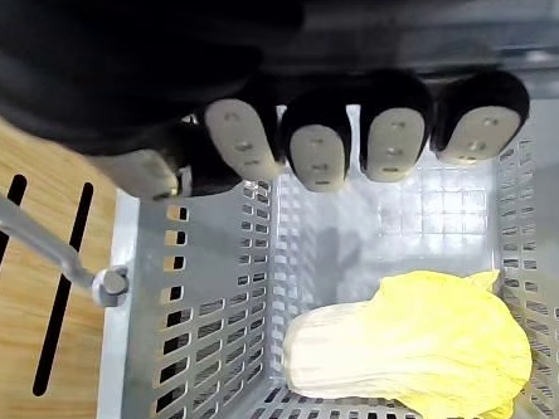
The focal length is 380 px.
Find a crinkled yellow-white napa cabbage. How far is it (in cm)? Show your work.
Pixel: (407, 345)
Endpoints: (285, 347), (529, 347)
Size in pixels = 529 − 285 = 244 px
Real size ≈ 18.6 cm
Depth = focal length × real size / size in pixels = 380 × 18.6 / 244 = 29.0 cm
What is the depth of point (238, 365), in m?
0.29
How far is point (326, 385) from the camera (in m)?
0.30
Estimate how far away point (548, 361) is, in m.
0.25
